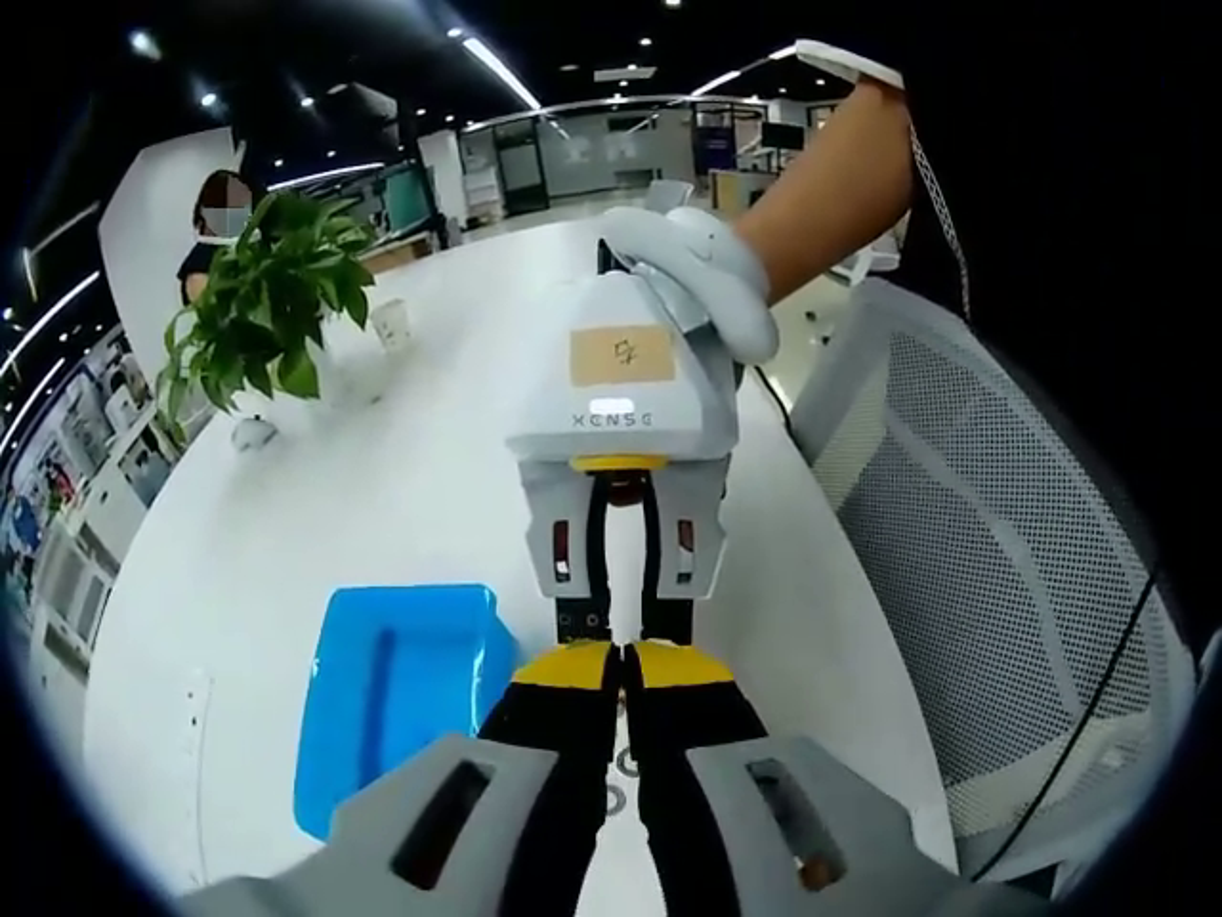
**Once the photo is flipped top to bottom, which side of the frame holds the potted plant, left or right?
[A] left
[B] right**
A

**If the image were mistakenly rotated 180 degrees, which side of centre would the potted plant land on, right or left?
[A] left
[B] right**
B

